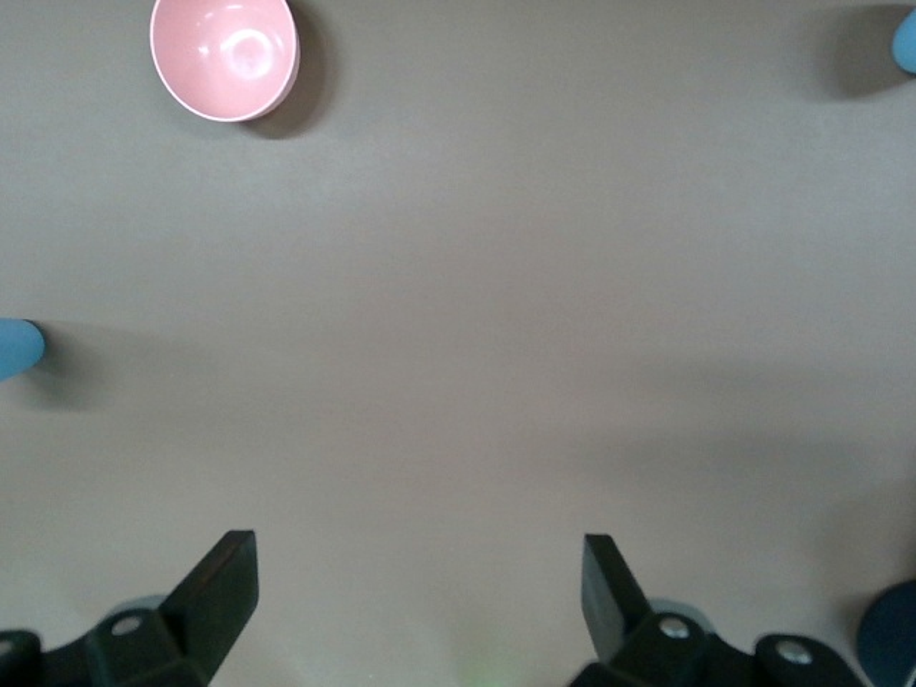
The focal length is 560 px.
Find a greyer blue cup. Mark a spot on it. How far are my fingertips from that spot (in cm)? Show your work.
Where the fingertips would meet: pixel (425, 547), depth ≈ 16.4 cm
Greyer blue cup: pixel (20, 337), depth ≈ 59.8 cm
Ahead = object depth − fingertip depth = 59.8 − 16.4 = 43.4 cm
Right of the fingertips ≈ -47.0 cm
Down from the fingertips ≈ -6.9 cm
Total distance = √(ahead² + right² + down²) = √(43.4² + (-47.0)² + (-6.9)²) = 64.3 cm
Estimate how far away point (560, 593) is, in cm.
63.8
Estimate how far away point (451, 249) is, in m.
0.568
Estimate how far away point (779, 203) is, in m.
0.531
